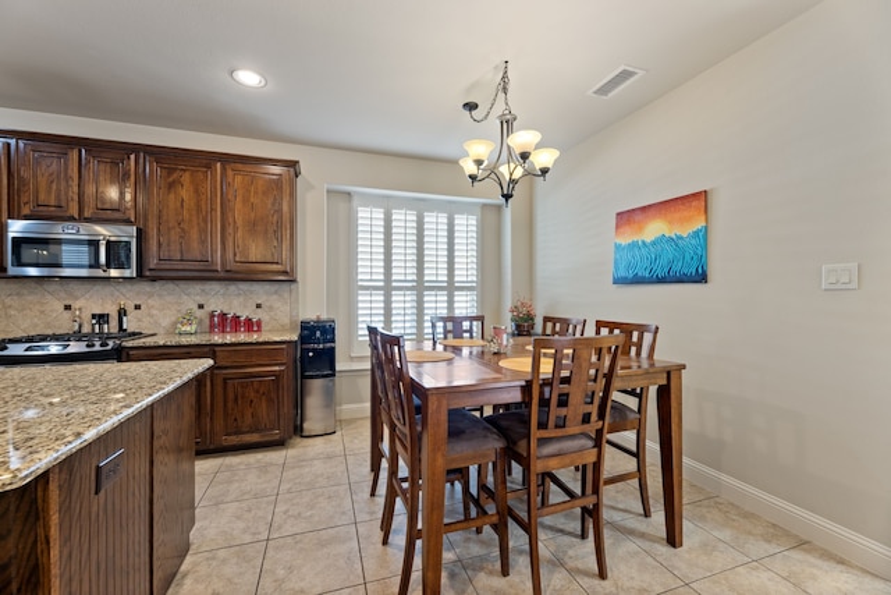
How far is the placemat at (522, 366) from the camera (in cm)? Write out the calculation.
Endpoints: (498, 364), (553, 365)
True span ~ 27.6 cm
Span in pixels = sqrt((553 - 498)**2 + (365 - 364)**2) = 55 px
Focal length ~ 390 px
Distance from the camera = focal length * true span / span in pixels = 390 * 27.6 / 55 = 195.7 cm
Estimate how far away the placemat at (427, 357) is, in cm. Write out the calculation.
Endpoints: (406, 356), (455, 356)
True span ~ 28.5 cm
Span in pixels = 455 - 406 = 49 px
Distance from the camera = focal length * true span / span in pixels = 390 * 28.5 / 49 = 226.8 cm
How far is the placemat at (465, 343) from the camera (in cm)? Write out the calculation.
Endpoints: (438, 342), (487, 342)
True span ~ 35.6 cm
Span in pixels = 487 - 438 = 49 px
Distance from the camera = focal length * true span / span in pixels = 390 * 35.6 / 49 = 283.3 cm
